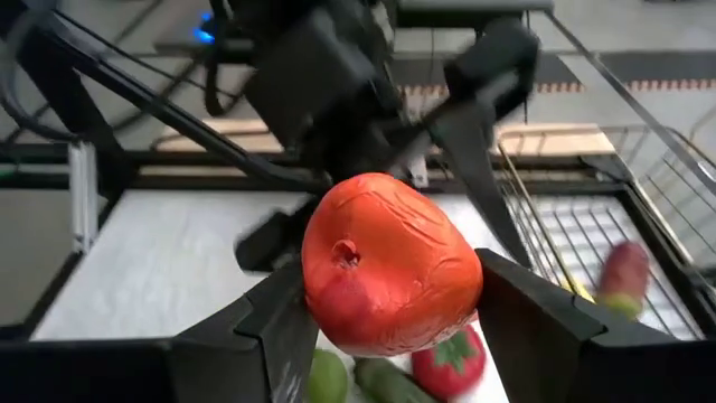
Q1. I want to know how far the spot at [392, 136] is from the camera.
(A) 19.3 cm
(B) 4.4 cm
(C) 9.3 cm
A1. A

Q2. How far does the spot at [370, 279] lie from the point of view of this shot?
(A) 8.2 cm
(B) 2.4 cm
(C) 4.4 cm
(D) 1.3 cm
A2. A

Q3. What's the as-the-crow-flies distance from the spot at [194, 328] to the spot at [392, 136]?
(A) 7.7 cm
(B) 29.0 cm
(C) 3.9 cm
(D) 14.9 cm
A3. D

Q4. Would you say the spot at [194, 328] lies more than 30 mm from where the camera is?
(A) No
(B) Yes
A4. B

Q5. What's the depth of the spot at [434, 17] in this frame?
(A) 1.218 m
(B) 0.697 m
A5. B

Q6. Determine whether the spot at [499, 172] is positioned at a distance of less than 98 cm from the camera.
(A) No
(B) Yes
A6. B

